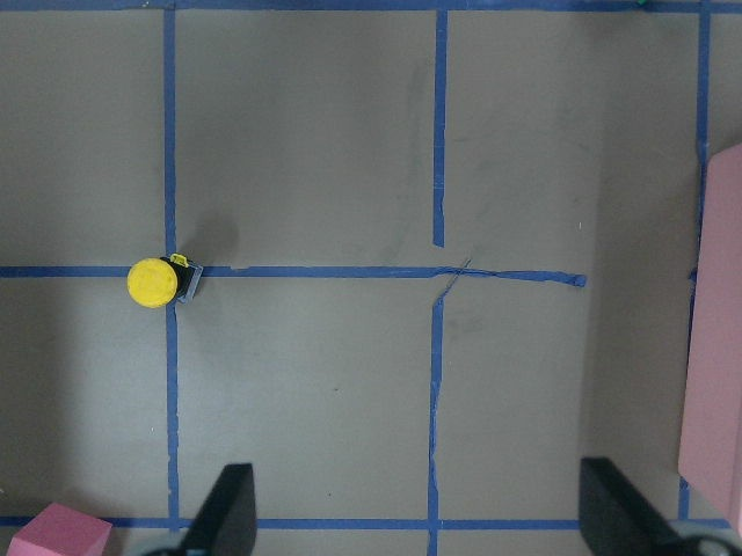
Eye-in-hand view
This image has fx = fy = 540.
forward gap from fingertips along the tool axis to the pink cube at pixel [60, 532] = 28.5 cm
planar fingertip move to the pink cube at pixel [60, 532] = Left: 28.7 cm, then down: 19.4 cm
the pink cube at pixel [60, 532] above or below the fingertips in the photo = Below
